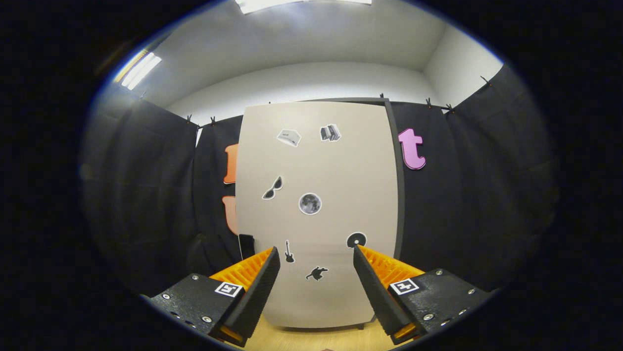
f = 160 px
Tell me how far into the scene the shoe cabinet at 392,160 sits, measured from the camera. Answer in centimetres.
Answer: About 32.5 centimetres
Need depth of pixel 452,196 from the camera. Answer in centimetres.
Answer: About 59.0 centimetres
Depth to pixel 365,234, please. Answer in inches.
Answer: About 11.9 inches
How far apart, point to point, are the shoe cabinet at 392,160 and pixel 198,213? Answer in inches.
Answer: About 43.2 inches
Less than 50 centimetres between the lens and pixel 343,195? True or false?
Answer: True
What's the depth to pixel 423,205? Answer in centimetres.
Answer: About 63.0 centimetres
